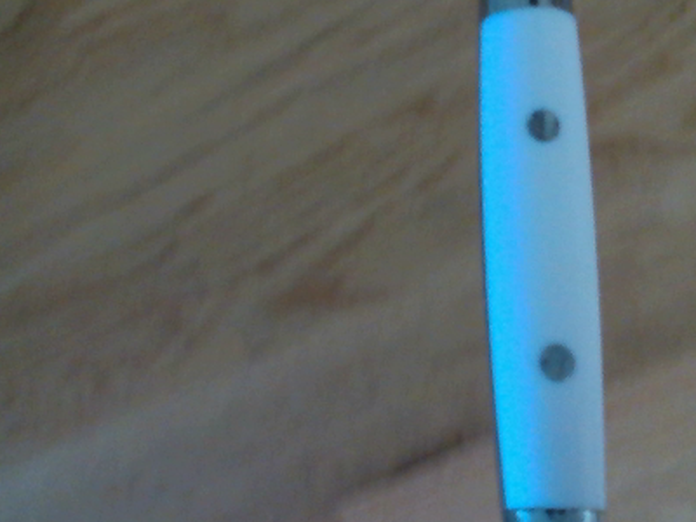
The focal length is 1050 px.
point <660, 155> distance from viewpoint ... 30cm
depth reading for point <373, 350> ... 30cm
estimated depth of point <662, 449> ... 30cm
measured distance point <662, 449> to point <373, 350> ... 8cm
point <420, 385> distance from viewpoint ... 30cm
